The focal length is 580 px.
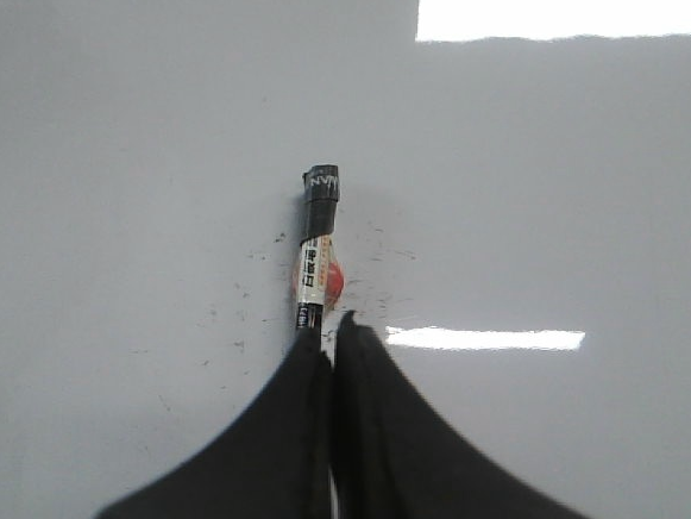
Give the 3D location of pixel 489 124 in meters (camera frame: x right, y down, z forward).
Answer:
(0.090, -0.085, 0.364)

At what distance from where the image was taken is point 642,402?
334mm

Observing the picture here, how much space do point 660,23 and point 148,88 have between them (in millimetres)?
333

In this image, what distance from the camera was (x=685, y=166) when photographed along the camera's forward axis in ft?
1.184

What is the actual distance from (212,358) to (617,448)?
230 millimetres

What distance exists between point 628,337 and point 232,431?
31.6 centimetres

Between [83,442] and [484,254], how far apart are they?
25.1 cm

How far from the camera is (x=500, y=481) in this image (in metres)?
0.069

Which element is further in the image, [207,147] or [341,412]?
[207,147]

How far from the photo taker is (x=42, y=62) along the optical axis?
36.8 centimetres

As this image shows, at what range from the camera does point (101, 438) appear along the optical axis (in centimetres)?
32.8

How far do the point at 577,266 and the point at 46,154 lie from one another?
32.8 centimetres

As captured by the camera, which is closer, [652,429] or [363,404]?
[363,404]

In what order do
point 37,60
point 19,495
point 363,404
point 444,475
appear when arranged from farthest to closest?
1. point 37,60
2. point 19,495
3. point 363,404
4. point 444,475

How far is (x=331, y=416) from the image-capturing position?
10.6 centimetres

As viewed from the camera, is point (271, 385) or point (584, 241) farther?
point (584, 241)

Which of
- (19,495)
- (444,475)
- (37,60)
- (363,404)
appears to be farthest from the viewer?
(37,60)

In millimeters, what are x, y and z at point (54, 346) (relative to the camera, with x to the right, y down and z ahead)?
(-167, 50, 337)

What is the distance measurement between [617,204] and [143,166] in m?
0.290

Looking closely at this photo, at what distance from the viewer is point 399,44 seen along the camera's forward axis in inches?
14.67

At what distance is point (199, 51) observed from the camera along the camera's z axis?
0.370m

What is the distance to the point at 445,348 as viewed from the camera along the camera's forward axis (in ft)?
1.109

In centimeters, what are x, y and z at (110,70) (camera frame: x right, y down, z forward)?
(-15.0, -12.0, 36.8)
